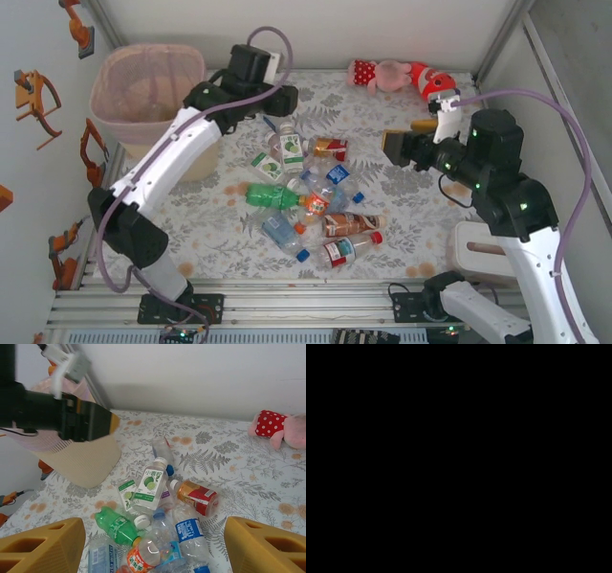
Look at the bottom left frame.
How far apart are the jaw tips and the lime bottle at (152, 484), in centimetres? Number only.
39.5

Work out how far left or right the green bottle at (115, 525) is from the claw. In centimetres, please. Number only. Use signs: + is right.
-9.5

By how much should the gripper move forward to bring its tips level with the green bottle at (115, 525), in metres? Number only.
0.274

